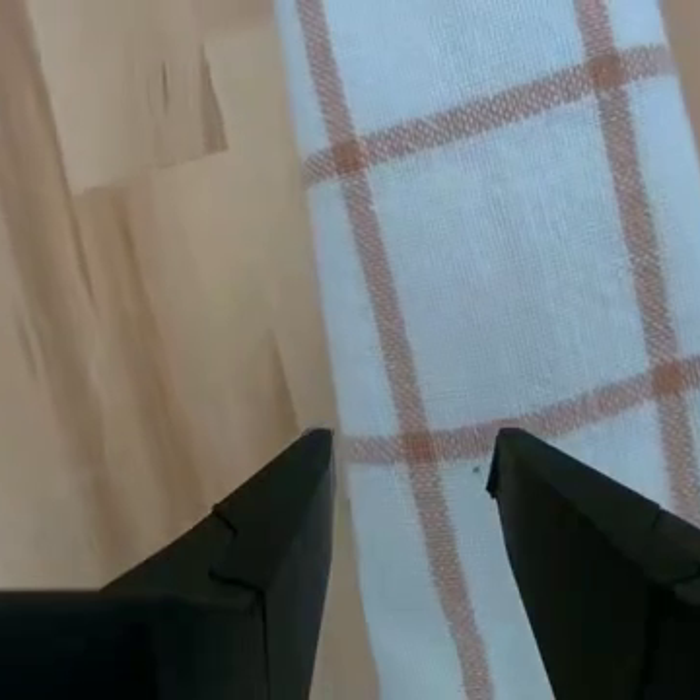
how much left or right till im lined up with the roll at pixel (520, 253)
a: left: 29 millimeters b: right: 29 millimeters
b

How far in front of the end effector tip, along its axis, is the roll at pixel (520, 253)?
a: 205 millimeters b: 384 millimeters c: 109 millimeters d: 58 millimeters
d

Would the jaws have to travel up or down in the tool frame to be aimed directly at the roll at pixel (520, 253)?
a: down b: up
b

